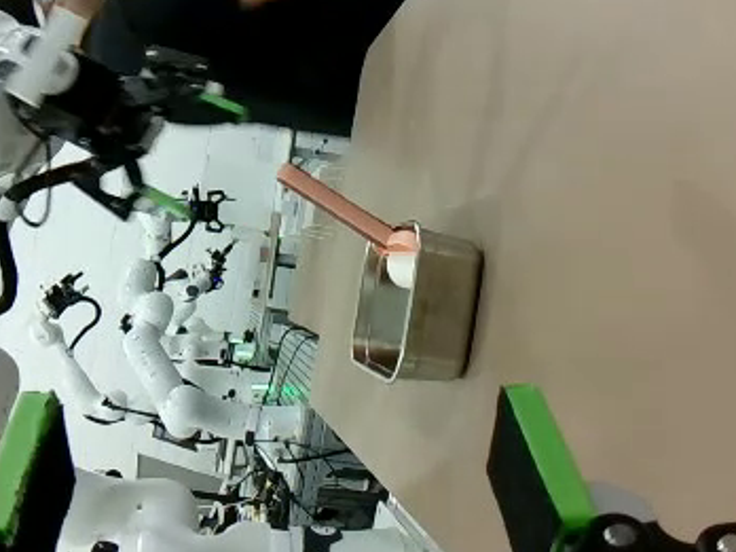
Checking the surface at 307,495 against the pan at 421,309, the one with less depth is the pan at 421,309.
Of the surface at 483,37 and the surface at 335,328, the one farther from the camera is the surface at 335,328.
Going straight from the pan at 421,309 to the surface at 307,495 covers 171.5 cm.
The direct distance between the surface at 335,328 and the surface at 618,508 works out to 101.5 cm.
